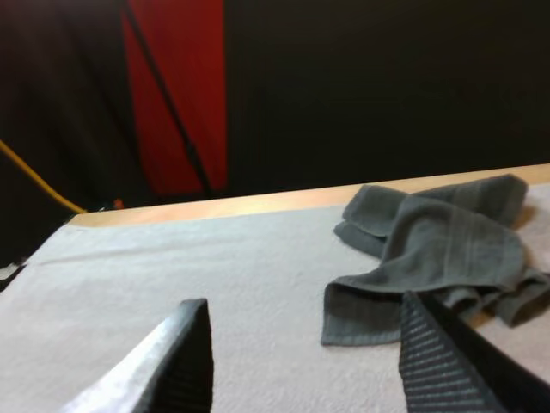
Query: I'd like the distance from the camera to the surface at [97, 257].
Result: About 84.8cm.
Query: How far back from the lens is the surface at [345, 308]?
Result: Estimated at 56.8cm.
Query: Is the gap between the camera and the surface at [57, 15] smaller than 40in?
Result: No
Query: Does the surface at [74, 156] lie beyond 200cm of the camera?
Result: No
